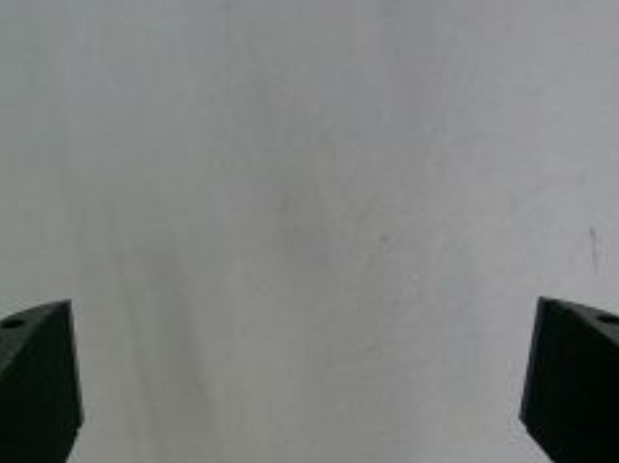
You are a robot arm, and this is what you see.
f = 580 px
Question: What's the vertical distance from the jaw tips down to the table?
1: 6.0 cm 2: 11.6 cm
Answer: 1

